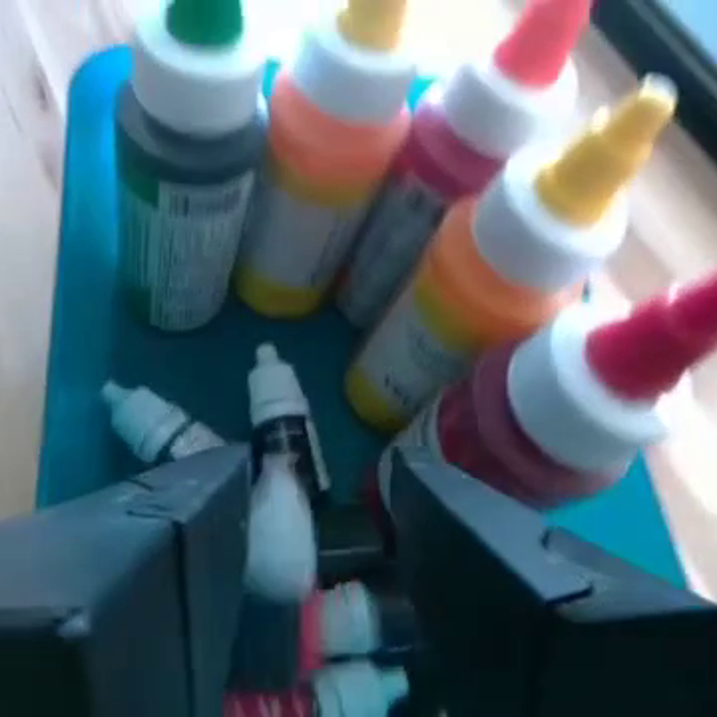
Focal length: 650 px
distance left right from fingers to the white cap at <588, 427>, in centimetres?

4.5 right

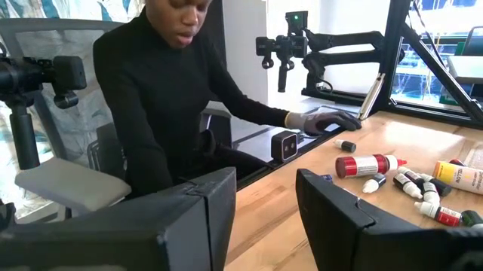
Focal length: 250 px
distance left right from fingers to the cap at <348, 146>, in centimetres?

19.5 right

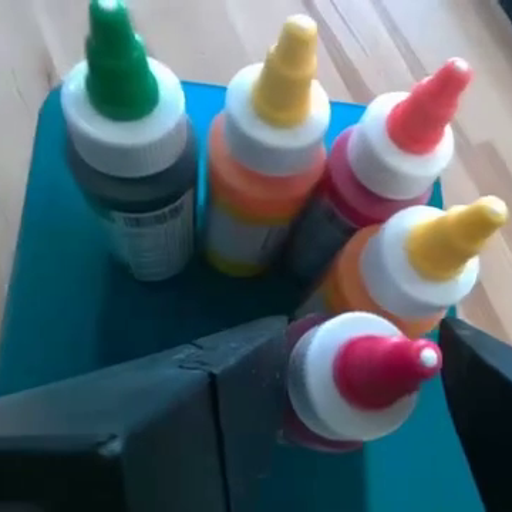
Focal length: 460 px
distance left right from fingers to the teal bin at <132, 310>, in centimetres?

8.8 left

